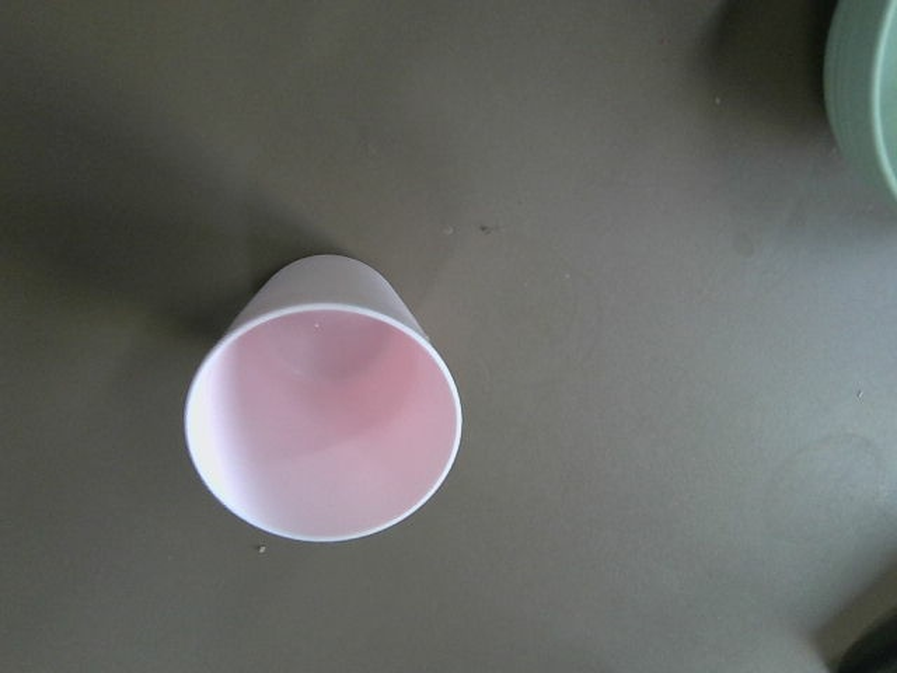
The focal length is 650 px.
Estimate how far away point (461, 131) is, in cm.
23.8
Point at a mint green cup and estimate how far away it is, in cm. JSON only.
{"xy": [861, 48], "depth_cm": 20.6}
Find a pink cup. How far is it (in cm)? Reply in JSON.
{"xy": [323, 414], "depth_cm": 25.1}
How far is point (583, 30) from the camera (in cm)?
23.2
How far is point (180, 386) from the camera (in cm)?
25.8
